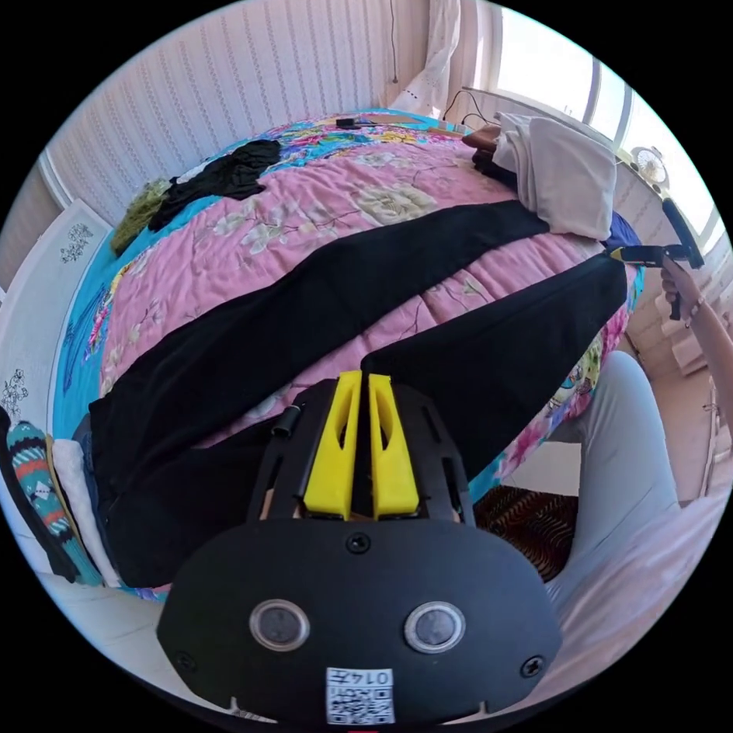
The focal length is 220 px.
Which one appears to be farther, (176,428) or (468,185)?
(468,185)

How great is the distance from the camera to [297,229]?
0.476 metres

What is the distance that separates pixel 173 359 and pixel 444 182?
870mm

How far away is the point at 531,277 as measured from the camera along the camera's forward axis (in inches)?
14.94

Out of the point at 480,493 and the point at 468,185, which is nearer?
the point at 480,493

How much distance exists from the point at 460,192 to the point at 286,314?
639 mm

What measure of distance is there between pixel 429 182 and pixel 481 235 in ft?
1.036

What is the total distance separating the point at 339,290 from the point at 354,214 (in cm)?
29.5

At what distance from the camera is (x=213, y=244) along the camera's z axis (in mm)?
479

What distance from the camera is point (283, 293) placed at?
34.9 cm

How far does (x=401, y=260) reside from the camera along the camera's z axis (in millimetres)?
386

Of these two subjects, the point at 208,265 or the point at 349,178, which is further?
the point at 349,178

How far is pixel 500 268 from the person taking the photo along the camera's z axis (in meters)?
0.391

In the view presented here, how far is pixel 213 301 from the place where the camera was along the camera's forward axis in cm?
39.2

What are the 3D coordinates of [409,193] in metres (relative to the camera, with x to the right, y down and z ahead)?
(0.123, -0.498, 0.511)

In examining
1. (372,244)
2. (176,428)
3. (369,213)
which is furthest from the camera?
(369,213)

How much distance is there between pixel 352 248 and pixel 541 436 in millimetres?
536

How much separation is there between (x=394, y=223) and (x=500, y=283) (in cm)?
28.8

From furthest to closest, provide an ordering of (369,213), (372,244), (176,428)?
(369,213), (372,244), (176,428)

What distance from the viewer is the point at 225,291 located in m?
0.401

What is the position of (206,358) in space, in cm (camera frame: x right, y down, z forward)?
(-25.6, -1.4, 29.5)

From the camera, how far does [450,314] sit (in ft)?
1.174

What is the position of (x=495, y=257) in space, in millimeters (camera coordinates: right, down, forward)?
(284, -242, 399)
